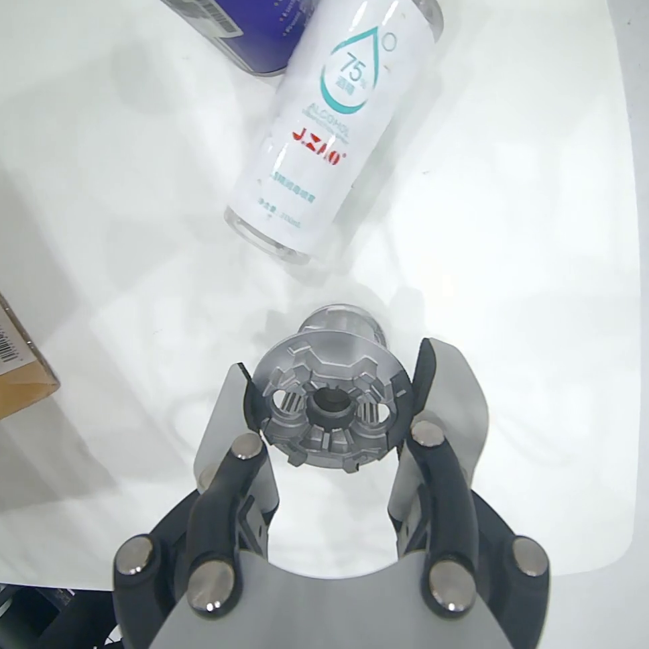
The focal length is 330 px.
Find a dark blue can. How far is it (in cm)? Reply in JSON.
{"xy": [242, 30], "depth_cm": 9.6}
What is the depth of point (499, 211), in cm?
13.8
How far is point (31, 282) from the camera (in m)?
0.194
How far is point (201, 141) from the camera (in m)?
0.148
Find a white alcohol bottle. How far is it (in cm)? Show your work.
Position in the image: (329, 123)
Endpoints: (277, 89), (380, 139)
Span in the image = sqrt((380 - 277)^2 + (139 - 89)^2) = 114 px
True span: about 3.9 cm
Distance from the camera = focal length * true span / span in the image = 330 * 3.9 / 114 = 11.3 cm
